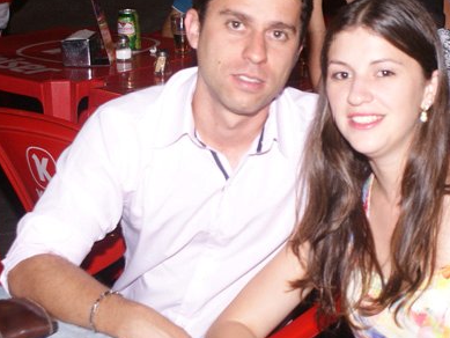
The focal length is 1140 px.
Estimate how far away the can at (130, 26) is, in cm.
345.0
